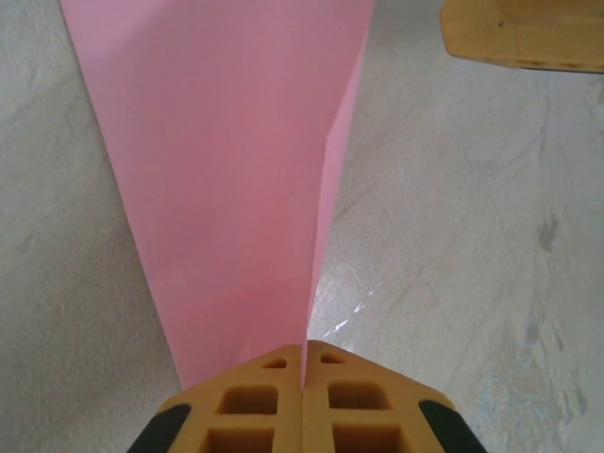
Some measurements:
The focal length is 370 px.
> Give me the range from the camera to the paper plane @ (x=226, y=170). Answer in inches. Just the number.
4.8
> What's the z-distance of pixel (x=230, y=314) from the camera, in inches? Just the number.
4.7
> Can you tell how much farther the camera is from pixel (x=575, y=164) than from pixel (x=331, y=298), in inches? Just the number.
3.5
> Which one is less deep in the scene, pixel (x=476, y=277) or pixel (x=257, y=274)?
pixel (x=257, y=274)
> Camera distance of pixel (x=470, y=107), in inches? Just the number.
7.1
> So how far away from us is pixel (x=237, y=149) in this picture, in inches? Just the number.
4.9
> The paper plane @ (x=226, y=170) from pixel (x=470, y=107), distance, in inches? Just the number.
5.1
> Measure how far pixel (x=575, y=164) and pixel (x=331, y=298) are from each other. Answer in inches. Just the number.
7.6
